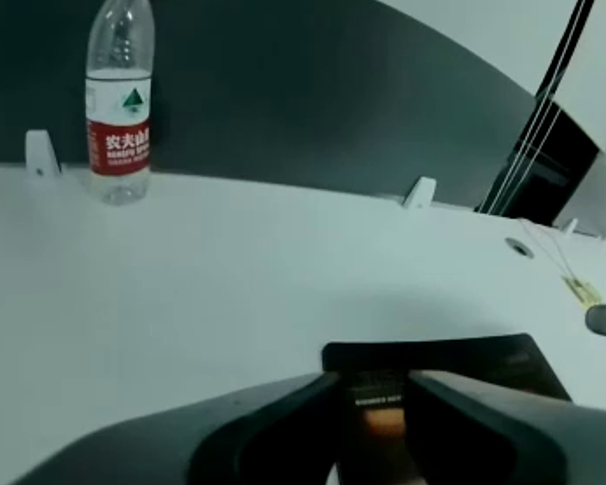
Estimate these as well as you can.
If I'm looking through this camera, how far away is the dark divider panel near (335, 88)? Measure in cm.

About 28.0 centimetres

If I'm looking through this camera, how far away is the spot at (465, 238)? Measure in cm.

About 36.7 centimetres

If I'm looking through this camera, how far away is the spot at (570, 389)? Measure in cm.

About 16.4 centimetres

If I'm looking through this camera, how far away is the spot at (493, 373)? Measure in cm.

About 18.0 centimetres

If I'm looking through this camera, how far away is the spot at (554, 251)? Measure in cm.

About 42.2 centimetres

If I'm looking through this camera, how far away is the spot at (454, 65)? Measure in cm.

About 26.3 centimetres

